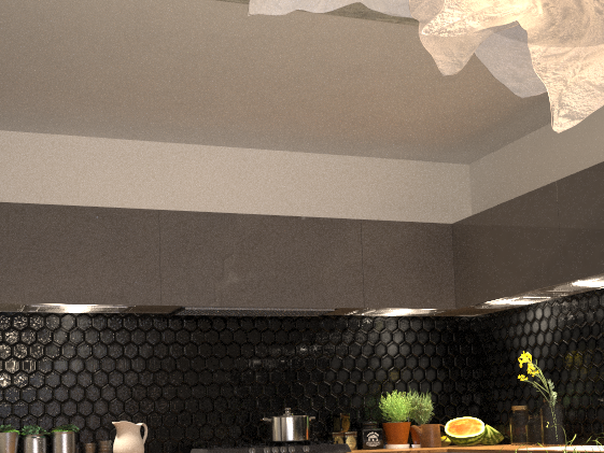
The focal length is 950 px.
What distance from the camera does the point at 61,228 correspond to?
4993 millimetres

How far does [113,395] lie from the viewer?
5239 mm

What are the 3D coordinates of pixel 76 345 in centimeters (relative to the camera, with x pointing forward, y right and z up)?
(522, -125, -66)

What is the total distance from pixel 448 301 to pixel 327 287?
0.79 meters

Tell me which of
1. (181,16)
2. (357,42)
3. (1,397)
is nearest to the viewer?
(181,16)

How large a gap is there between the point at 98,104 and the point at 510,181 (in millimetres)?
2538

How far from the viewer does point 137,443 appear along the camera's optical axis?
5.07 metres

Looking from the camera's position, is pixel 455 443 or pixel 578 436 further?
pixel 455 443

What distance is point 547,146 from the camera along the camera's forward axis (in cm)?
562

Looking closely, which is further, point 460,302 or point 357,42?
point 460,302

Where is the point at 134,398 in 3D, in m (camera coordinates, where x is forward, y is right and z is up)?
(5.27, -0.95, -0.97)

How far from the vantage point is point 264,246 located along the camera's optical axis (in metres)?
5.39

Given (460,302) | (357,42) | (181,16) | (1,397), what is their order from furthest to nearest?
(460,302)
(1,397)
(357,42)
(181,16)

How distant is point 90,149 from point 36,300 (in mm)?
1052

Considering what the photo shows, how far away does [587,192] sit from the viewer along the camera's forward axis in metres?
4.69

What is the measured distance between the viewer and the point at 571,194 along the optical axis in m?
4.81

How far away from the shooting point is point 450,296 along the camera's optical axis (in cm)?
576

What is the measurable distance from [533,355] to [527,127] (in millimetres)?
1330

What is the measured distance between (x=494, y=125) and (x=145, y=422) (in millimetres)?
2620

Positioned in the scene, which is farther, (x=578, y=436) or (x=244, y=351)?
(x=244, y=351)

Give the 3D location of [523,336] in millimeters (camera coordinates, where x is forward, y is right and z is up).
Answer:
(5678, 1323, -655)

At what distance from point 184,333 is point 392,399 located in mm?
1381

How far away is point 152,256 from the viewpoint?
514cm
